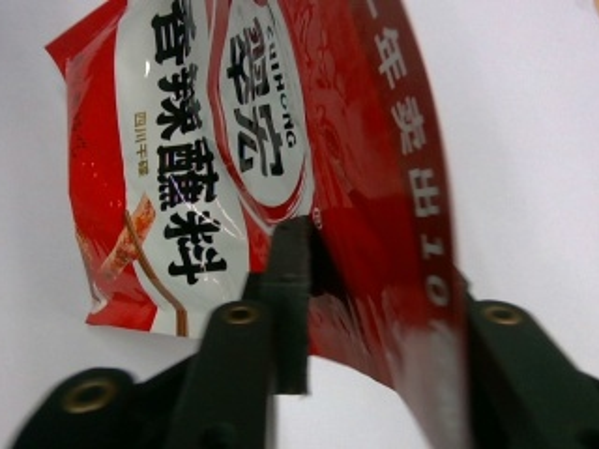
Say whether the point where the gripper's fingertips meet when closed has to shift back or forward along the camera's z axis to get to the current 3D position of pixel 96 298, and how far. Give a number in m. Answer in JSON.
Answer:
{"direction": "forward", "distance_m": 0.093}

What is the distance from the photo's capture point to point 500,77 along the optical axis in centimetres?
30.0

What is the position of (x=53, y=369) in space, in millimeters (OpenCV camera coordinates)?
(-119, 70, 200)

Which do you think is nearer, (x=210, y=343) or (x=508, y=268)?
(x=210, y=343)

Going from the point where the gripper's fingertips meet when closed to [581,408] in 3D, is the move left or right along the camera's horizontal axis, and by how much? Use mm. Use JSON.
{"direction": "right", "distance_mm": 22}

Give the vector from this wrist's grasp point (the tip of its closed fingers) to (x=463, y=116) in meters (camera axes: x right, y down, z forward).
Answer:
(0.104, -0.083, 0.172)

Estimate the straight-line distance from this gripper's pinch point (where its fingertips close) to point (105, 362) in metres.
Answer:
0.156

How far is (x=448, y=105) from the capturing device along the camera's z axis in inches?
11.20

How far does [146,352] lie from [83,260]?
0.187 ft

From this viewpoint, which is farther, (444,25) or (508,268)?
(444,25)

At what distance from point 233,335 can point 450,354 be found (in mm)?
35

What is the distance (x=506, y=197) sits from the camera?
27.2cm

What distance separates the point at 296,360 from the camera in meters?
0.074

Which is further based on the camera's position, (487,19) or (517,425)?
(487,19)

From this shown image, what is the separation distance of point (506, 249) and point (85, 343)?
252 millimetres

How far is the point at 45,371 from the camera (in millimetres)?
199

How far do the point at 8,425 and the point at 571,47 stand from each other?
447mm

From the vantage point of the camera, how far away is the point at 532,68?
0.308 m

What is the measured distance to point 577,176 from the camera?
28.8cm

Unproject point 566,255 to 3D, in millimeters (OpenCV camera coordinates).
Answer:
(181, 21, 268)

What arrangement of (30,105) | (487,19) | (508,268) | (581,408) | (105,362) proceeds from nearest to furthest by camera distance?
1. (581,408)
2. (105,362)
3. (30,105)
4. (508,268)
5. (487,19)

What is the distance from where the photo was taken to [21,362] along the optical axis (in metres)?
0.198

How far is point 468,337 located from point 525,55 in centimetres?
32.3

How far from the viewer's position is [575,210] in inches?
11.00

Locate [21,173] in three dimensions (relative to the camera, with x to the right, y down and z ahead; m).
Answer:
(-0.149, -0.028, 0.222)

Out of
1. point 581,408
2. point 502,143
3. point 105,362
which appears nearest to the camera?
point 581,408

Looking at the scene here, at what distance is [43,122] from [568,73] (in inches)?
14.60
